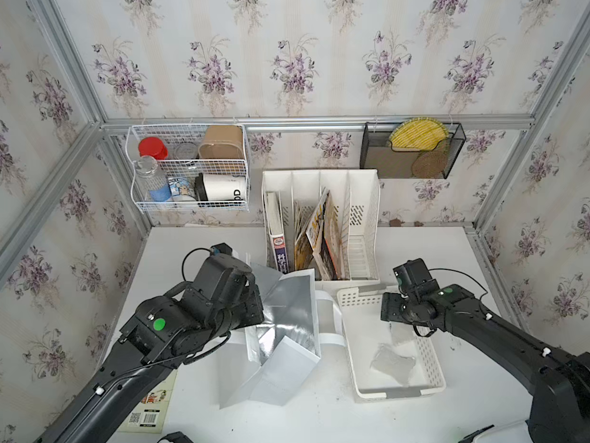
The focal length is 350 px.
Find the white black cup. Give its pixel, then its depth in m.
(208, 187), 0.958 m
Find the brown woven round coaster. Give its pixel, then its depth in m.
(431, 163), 0.983 m
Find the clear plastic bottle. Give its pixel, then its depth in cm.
(155, 184), 92.9 cm
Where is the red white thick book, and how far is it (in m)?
(278, 236), 0.864 m
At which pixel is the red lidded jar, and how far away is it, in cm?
(152, 146), 93.1 cm
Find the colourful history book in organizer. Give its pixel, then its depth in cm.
(331, 261), 95.5 cm
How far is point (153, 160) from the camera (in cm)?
87.6
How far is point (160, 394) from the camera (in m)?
0.856
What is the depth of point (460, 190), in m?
1.174
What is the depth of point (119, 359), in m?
0.408
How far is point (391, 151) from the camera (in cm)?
94.0
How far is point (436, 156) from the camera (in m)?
0.966
